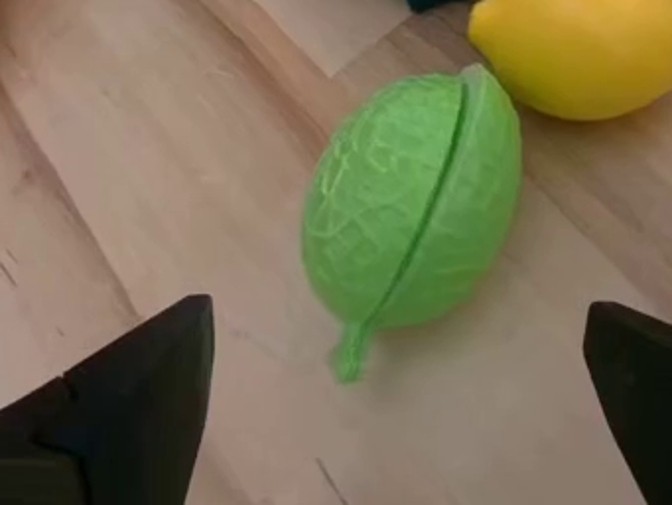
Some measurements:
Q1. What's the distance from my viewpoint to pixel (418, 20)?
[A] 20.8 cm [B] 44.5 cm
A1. [A] 20.8 cm

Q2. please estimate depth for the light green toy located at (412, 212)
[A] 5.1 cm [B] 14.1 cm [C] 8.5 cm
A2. [B] 14.1 cm

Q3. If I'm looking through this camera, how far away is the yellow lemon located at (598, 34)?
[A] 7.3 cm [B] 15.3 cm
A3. [B] 15.3 cm

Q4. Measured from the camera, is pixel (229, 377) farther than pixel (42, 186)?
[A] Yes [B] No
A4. [B] No

